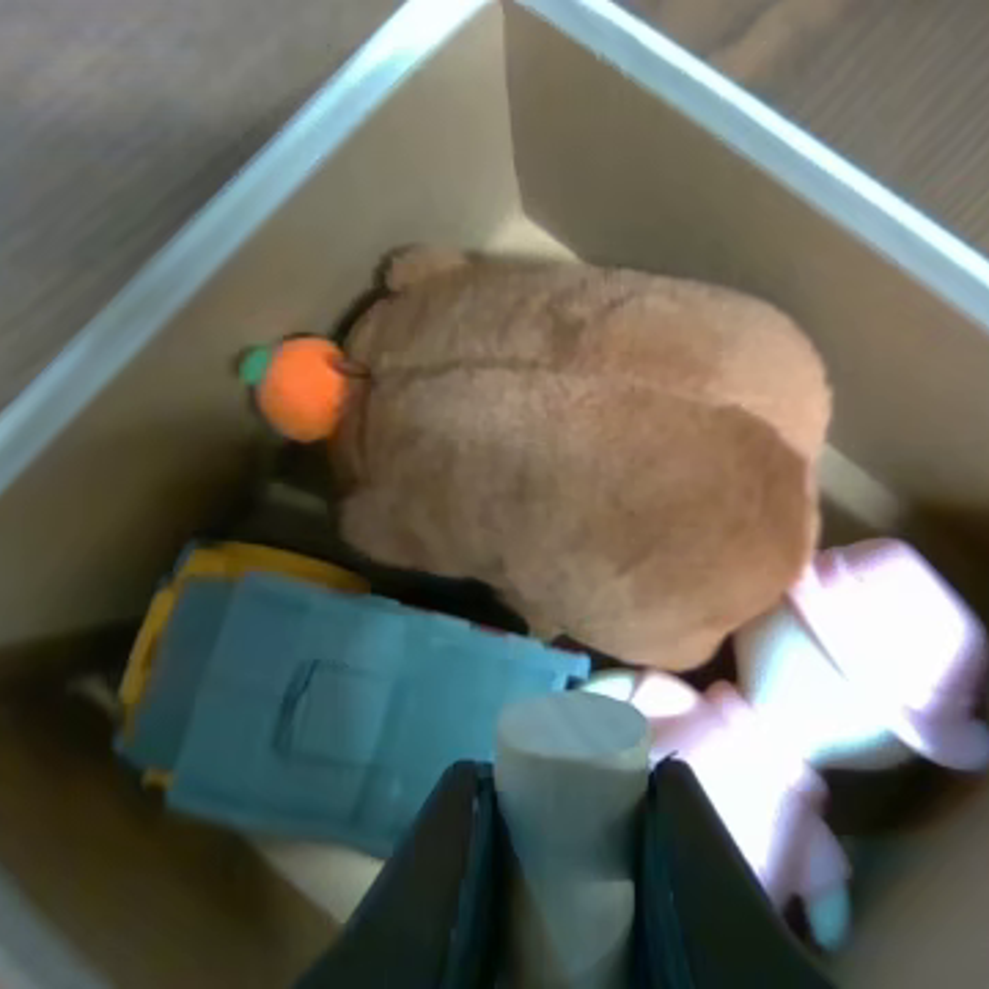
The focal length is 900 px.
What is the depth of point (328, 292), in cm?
19.7
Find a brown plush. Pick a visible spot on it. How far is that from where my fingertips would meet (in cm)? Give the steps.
Where the fingertips would meet: at (544, 812), depth ≈ 9.5 cm
Brown plush: at (581, 435), depth ≈ 15.6 cm
Forward = object depth - fingertip depth = 15.6 - 9.5 = 6.1 cm
Right of the fingertips ≈ 0.6 cm
Down from the fingertips ≈ -4.4 cm
Distance = √(forward² + right² + down²) = √(6.1² + 0.6² + (-4.4)²) = 7.5 cm
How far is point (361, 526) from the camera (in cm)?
18.6
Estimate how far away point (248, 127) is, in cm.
27.1
